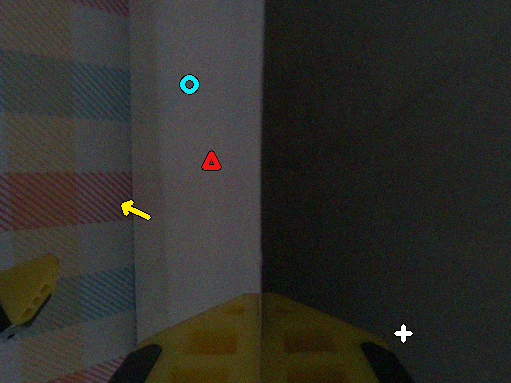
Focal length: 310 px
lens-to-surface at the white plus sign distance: 14 cm.
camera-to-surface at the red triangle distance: 28 cm.
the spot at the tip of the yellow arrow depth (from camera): 56 cm.
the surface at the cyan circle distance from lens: 31 cm.
